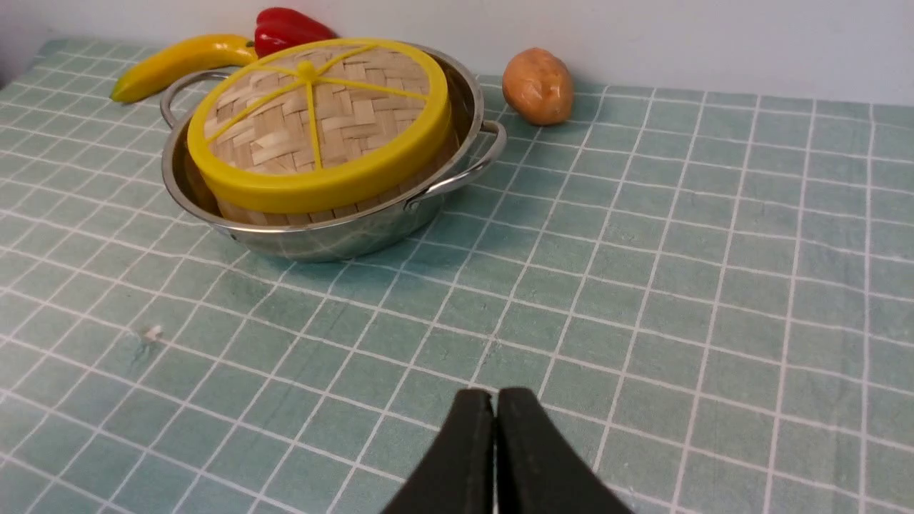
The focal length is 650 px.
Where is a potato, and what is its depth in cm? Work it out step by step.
Pixel: (538, 86)
Edges: (537, 48), (537, 124)
Span in pixels = 124 - 48 = 76 px
Real span ~ 7.5 cm
Depth = focal length * real span / span in pixels = 650 * 7.5 / 76 = 64.1 cm
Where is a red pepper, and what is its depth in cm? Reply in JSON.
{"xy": [287, 29], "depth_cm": 73.1}
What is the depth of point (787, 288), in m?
0.464
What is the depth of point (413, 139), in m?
0.501
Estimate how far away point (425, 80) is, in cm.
55.4
